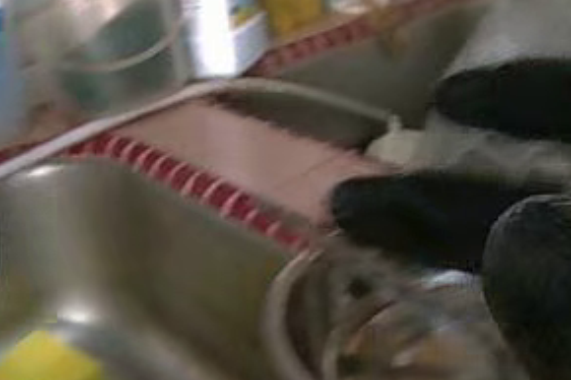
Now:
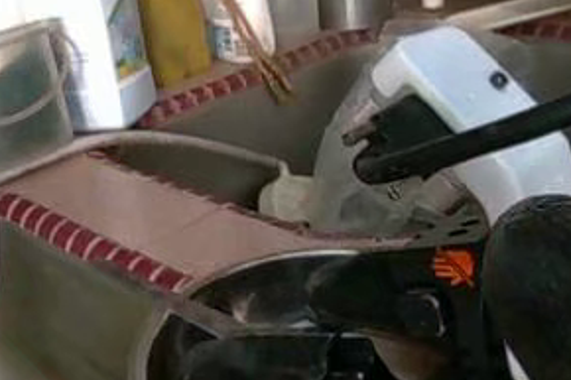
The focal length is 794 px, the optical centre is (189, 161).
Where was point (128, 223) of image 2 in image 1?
[246, 169]
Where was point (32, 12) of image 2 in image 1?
out of view
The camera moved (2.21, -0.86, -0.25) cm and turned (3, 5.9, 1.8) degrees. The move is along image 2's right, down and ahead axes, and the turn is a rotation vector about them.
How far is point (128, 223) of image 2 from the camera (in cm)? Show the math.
Match in image 1: (246, 169)
Lens distortion: small
Corrected for the turn = (246, 169) rotated by (-3, -5.9, -1.8) degrees = (165, 210)
Parallax in x = 165 - 128 = 37 px
Pixels from centre = 165 - 189 = -24 px
Depth = (focal length * move right - pixels from centre * move ahead) / parallax = (794 * 2.21 - (-24) * (-0.25)) / 37 = (1754.74 - 6) / 37 = 1748.74 / 37 = 47.3 cm
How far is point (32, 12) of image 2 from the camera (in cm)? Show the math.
Match in image 1: out of view, so can't triangulate
Depth by eye ~ 61.7 cm
